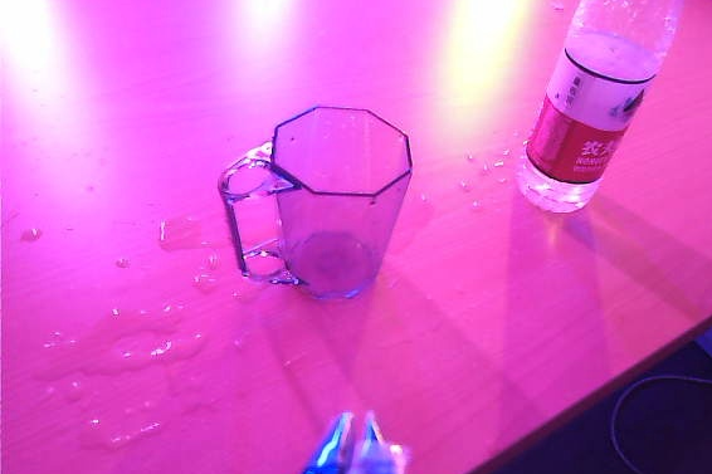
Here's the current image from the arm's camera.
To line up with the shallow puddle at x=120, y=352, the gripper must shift left.
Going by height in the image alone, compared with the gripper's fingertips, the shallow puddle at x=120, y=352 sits higher.
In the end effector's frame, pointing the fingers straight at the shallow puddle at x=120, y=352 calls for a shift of 0.158 metres to the left and 0.148 metres down.
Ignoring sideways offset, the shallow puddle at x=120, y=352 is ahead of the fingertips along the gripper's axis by 0.178 metres.
